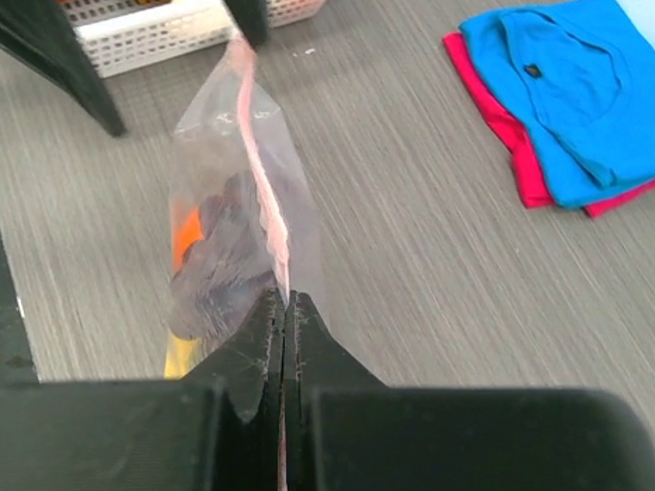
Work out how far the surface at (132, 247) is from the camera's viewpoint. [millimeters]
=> 459 millimeters
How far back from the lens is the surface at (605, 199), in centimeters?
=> 56.2 centimeters
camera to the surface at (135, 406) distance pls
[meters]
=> 0.034 meters
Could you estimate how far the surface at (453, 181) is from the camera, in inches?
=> 21.9 inches
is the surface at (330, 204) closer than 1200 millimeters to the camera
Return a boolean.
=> true
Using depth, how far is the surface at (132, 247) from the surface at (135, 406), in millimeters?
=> 452 millimeters
